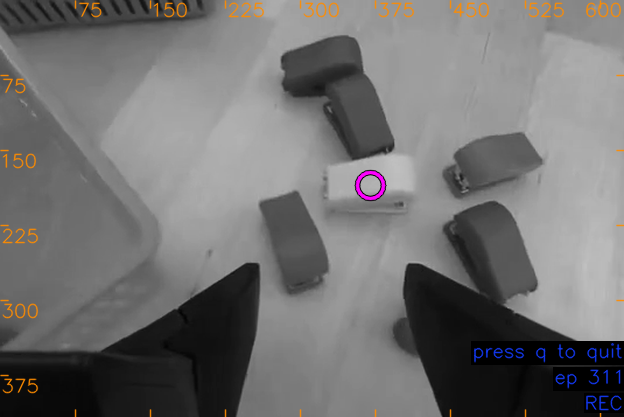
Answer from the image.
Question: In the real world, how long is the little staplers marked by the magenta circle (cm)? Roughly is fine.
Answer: 4 cm

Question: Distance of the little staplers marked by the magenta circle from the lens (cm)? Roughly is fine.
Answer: 16 cm

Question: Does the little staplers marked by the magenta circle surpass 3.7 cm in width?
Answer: No

